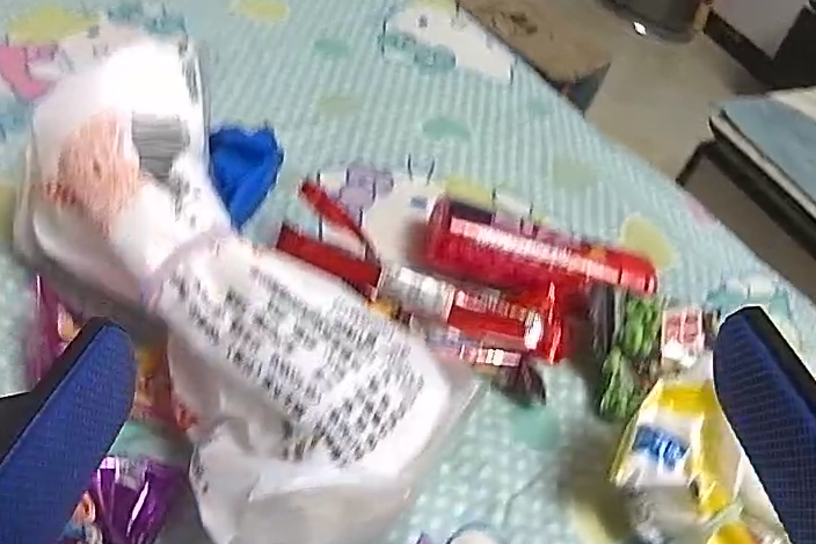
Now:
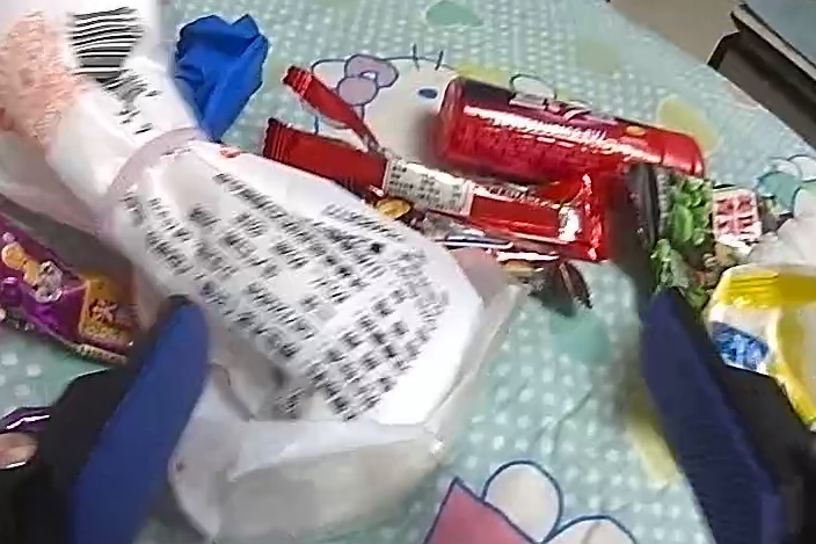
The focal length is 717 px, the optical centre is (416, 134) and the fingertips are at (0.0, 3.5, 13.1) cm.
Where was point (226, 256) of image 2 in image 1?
[255, 333]
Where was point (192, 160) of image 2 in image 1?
[231, 253]
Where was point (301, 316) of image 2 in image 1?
[312, 384]
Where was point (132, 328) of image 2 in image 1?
[165, 390]
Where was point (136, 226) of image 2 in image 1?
[181, 302]
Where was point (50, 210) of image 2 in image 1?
[100, 282]
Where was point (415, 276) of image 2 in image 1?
[400, 362]
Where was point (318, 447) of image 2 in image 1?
[315, 484]
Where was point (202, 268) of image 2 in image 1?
[234, 341]
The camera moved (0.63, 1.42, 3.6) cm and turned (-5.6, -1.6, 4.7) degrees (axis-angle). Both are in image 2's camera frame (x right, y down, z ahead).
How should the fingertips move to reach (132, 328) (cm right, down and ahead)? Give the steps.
Same point in image 1: (165, 390)
Lens distortion: large, but it has little effect on this depth
Without the rotation = (165, 390) rotated by (5.6, 1.6, -4.7) degrees = (213, 330)
Parallax in x = 213 - 132 = 81 px
Pixels from centre = 213 - 416 = -203 px
Depth = (focal length · move right - pixels from centre · move ahead) / parallax = (717 · 0.63 - (-203) · 3.6) / 81 = (451.71 - (-730.8)) / 81 = 1182.51 / 81 = 14.6 cm
Right of the camera ≈ -6.3 cm
Down from the camera ≈ 4.3 cm
Offset = (right, down, depth) - fingertips = (-6.3, 4.3, 14.6) - (0.0, 3.5, 13.1) = (-6.3, 0.8, 1.5) cm
If I closed now, would that point be between the fingertips? no
